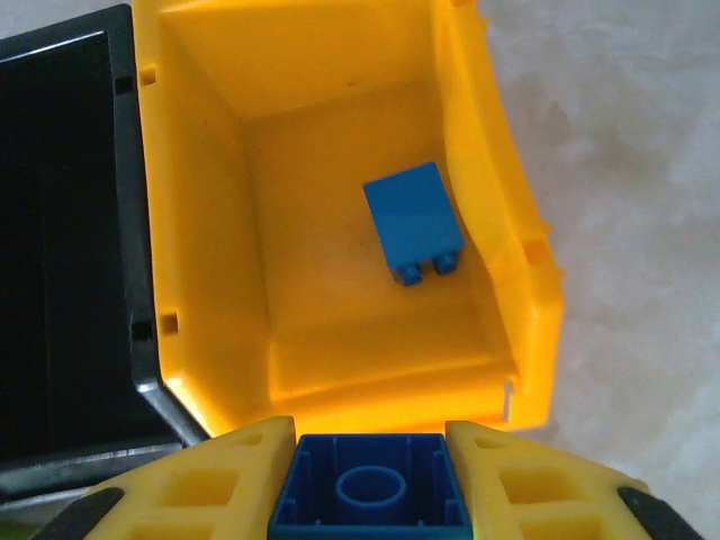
### Tell me how wide the blue lego at [411, 208] is.
3.1 cm

### camera to the yellow bin distance pls
22.3 cm

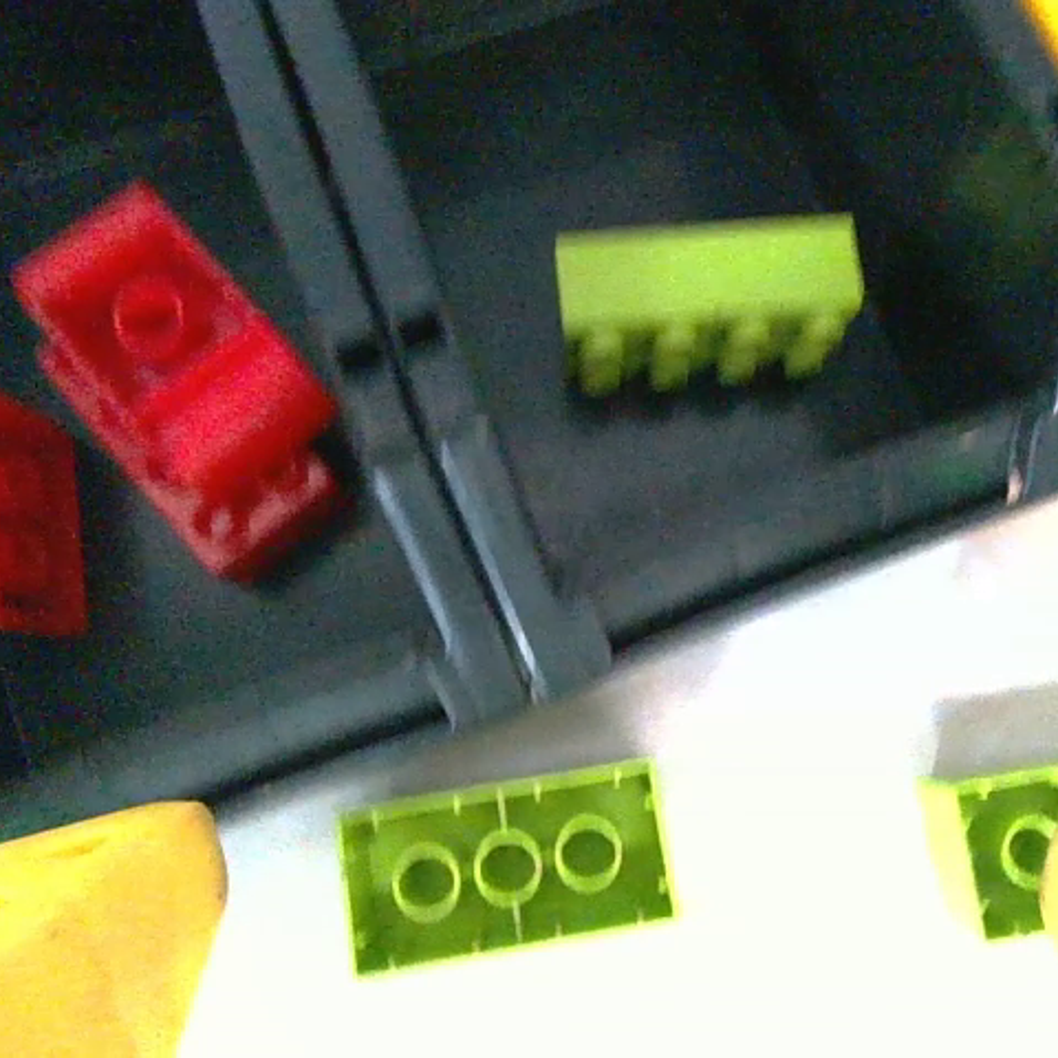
### Tell me how wide the green brick at [543, 858] is.
3.1 cm

### camera to the green brick at [543, 858] distance pls
17.3 cm

